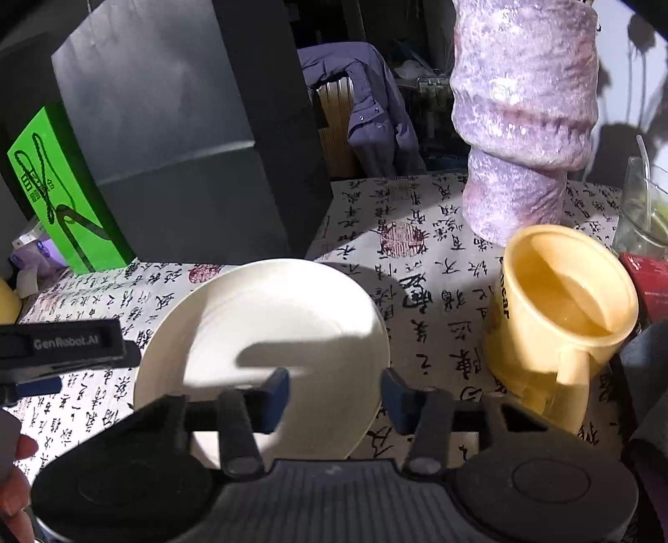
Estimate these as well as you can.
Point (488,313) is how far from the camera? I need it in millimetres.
196
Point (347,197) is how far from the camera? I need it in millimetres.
377
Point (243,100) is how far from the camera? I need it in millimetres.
179
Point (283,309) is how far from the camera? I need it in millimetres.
270
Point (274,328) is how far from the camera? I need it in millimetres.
258
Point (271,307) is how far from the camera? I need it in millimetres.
274
